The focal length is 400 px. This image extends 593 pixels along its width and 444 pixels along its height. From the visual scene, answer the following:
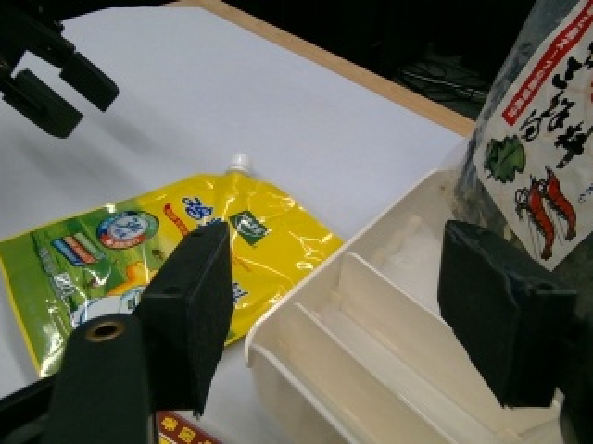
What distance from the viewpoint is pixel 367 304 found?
246mm

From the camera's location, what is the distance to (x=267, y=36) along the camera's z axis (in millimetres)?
602

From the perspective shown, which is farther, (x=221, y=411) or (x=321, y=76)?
(x=321, y=76)

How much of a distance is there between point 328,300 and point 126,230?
150 millimetres

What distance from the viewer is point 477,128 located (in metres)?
0.266

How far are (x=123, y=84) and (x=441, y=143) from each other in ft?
1.171

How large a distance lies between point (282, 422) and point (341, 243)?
0.134 metres

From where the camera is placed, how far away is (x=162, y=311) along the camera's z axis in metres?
0.068

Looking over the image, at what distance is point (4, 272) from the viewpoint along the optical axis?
253 millimetres

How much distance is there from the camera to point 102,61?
0.481 metres

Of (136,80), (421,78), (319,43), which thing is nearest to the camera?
(136,80)

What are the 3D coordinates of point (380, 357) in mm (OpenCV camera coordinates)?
(53, 85, 250)

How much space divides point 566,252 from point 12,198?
0.381 metres

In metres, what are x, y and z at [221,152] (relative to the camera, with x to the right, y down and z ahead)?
(-0.071, -0.066, 0.386)

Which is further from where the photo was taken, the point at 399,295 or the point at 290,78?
the point at 290,78

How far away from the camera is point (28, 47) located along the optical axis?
11.18 inches

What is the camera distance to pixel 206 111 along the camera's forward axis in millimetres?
429
